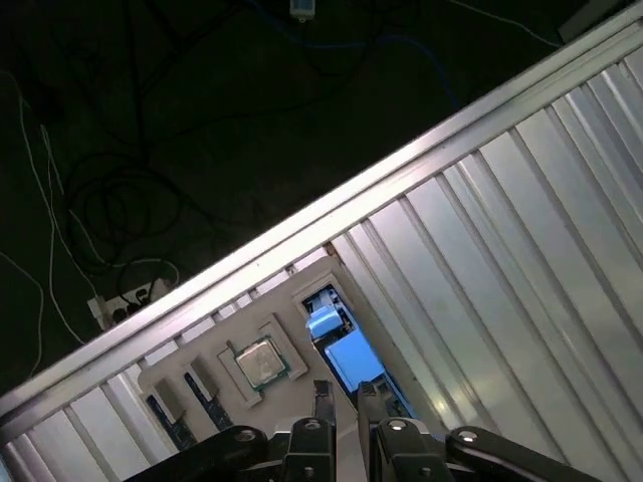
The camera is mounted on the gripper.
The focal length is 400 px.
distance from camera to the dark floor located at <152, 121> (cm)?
117.1
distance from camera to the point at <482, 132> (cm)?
35.9
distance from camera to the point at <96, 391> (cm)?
35.5
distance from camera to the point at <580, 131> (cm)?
36.2
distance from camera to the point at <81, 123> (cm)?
116.9
